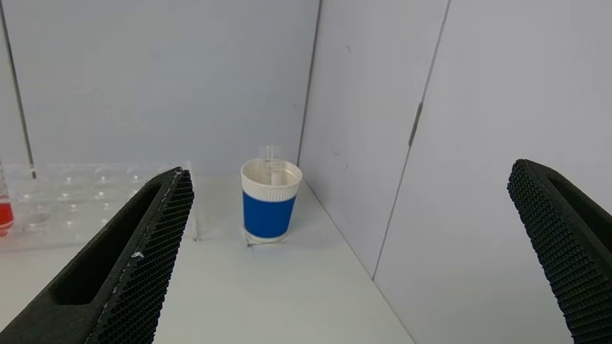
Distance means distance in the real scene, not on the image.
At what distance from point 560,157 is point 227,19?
0.471 metres

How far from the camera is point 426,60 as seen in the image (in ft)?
1.311

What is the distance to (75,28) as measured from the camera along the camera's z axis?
21.35 inches

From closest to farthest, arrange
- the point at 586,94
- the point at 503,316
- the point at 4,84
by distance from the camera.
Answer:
1. the point at 586,94
2. the point at 503,316
3. the point at 4,84

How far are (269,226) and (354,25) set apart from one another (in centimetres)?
27.3

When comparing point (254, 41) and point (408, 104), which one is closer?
point (408, 104)

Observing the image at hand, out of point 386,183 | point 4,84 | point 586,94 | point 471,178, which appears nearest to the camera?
point 586,94

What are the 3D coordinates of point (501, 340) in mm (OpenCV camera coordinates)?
(154, 133, 319)

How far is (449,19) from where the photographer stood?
368mm

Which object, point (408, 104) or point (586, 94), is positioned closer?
point (586, 94)

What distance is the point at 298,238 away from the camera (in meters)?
0.568

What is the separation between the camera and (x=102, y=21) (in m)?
0.549

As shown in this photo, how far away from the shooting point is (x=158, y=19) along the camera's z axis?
1.861 feet

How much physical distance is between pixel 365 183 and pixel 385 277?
0.117 metres

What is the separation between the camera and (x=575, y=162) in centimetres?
25.9

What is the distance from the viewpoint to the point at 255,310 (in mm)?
441

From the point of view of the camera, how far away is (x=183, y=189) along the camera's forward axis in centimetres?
12.0

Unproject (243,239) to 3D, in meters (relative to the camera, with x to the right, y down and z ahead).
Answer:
(-0.082, 0.089, 0.548)

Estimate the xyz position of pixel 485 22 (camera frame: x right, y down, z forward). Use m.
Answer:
(0.140, -0.117, 0.329)

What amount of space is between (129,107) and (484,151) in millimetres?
486

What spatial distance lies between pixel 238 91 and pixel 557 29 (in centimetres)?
46.1

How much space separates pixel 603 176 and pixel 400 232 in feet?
0.754
